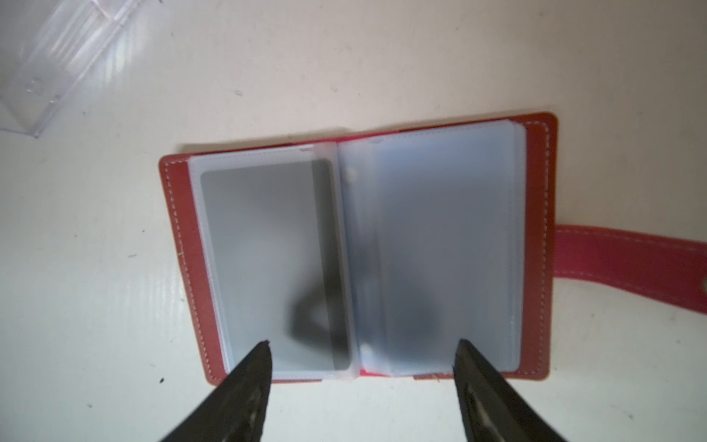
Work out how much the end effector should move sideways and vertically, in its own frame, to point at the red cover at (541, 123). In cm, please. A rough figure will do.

Move 7 cm right and 7 cm up.

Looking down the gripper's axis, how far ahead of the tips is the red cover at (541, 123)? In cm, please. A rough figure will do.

About 4 cm, forward only.

